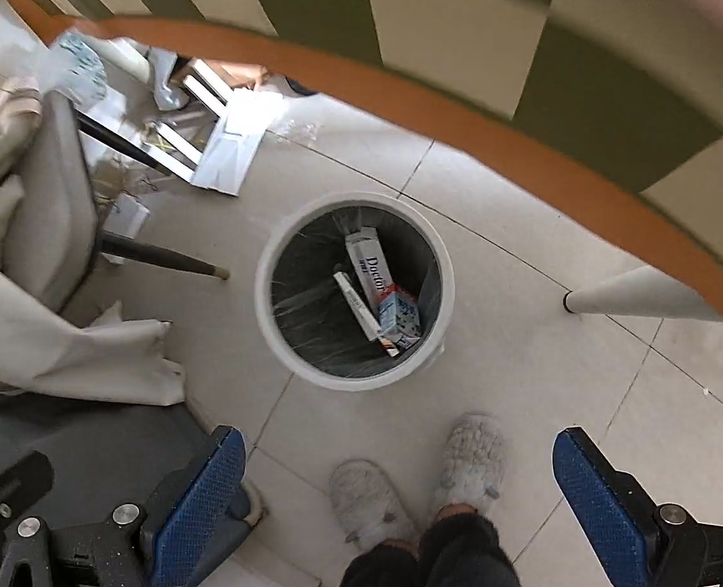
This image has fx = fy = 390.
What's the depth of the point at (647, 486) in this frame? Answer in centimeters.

59.2

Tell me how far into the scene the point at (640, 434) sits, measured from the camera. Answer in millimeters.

612

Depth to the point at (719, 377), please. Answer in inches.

22.9

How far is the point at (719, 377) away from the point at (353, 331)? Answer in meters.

0.793

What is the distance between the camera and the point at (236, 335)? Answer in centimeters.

79.4

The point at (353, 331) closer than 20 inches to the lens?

No.

